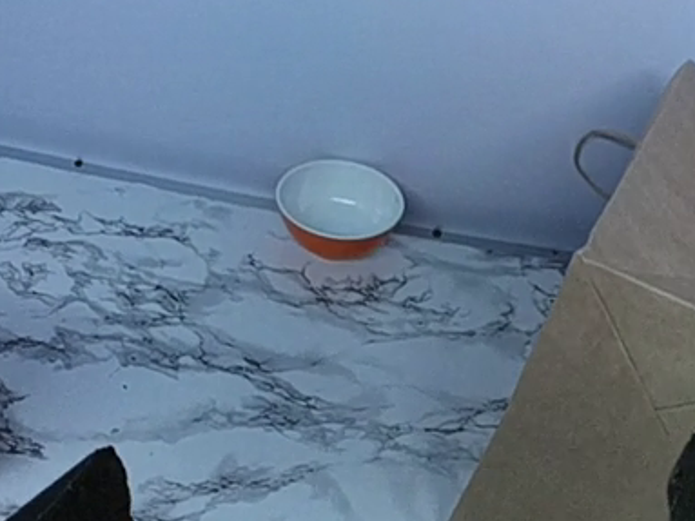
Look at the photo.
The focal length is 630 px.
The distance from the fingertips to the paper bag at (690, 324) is 6.4 in.
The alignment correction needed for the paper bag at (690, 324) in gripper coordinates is 4.4 in right and 2.2 in down.
